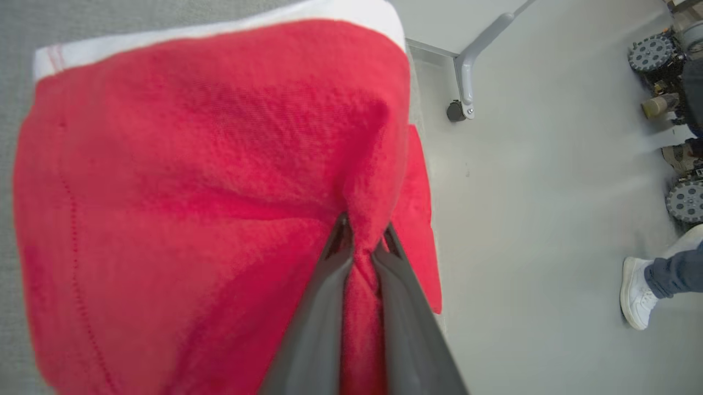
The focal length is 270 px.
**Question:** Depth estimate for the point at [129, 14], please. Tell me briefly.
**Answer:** Estimated at 18.5cm.

